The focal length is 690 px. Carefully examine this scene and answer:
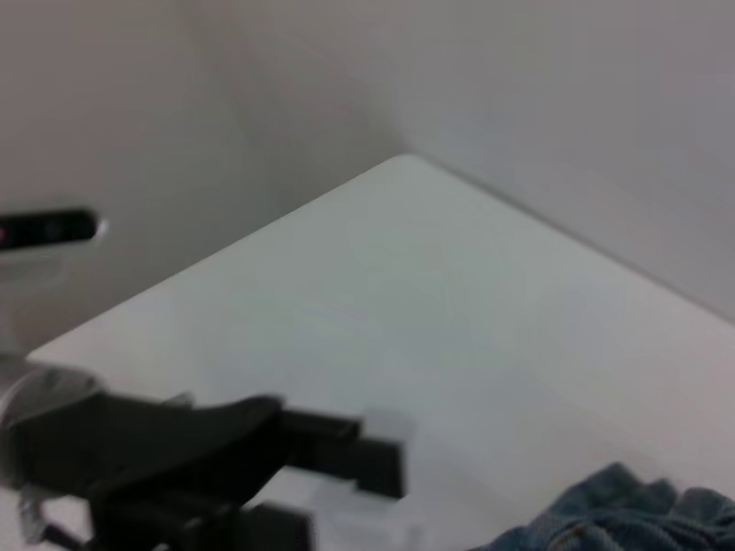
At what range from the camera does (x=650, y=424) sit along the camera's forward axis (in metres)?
0.426

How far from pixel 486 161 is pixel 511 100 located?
10.2 cm

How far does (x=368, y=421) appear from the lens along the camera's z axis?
1.626ft

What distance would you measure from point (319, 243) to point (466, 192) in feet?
0.510

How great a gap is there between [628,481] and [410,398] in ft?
0.534

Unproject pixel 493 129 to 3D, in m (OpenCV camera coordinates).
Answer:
(0.102, -0.129, 0.605)

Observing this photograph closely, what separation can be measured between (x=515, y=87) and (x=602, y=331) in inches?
7.77

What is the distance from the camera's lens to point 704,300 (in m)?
0.486

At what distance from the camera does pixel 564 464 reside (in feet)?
1.386

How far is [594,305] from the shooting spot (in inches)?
20.33

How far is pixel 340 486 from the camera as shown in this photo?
1.510 feet

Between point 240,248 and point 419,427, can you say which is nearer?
point 419,427

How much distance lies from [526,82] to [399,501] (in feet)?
1.031

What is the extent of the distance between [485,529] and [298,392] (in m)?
0.193

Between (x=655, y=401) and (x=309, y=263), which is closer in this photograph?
(x=655, y=401)

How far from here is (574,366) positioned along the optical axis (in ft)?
1.568

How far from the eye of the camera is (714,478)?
38.7 centimetres

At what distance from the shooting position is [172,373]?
1.999 feet

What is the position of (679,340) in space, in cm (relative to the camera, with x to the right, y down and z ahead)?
(20.3, 4.2, 46.8)

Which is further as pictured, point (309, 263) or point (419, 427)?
point (309, 263)

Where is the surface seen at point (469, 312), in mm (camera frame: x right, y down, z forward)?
(75, 28, 553)
